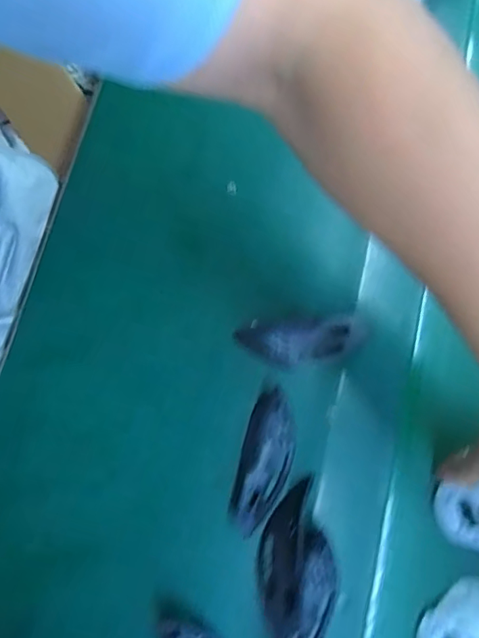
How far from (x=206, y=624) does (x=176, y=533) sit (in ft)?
0.20

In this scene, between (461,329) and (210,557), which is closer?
(461,329)

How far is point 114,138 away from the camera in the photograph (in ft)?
1.24

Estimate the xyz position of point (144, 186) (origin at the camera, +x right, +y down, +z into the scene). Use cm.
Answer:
(-7.7, -11.0, 38.9)

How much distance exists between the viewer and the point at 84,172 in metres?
0.38

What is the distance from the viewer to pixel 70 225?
381mm

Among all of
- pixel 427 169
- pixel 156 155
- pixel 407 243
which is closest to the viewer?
pixel 427 169

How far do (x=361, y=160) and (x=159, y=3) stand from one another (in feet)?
0.34

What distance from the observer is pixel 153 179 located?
389 mm

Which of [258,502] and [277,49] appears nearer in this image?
[277,49]

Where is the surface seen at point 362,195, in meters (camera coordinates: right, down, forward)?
(0.059, -0.060, 0.226)

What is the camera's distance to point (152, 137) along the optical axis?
0.38 meters

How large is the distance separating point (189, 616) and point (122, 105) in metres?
0.37

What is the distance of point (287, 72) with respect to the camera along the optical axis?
0.639 ft

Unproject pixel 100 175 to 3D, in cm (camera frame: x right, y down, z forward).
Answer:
(-11.1, -11.6, 38.2)

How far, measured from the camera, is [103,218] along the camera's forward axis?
1.267ft

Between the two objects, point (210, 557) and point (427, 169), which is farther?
point (210, 557)

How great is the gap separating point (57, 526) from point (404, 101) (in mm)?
344

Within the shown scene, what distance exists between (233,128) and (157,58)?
20.5 cm

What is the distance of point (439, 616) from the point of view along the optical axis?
13.73 inches

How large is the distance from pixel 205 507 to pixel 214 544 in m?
0.03

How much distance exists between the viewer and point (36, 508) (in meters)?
0.35

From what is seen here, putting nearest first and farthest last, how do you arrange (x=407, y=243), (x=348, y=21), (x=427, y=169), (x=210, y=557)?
(x=348, y=21) → (x=427, y=169) → (x=407, y=243) → (x=210, y=557)
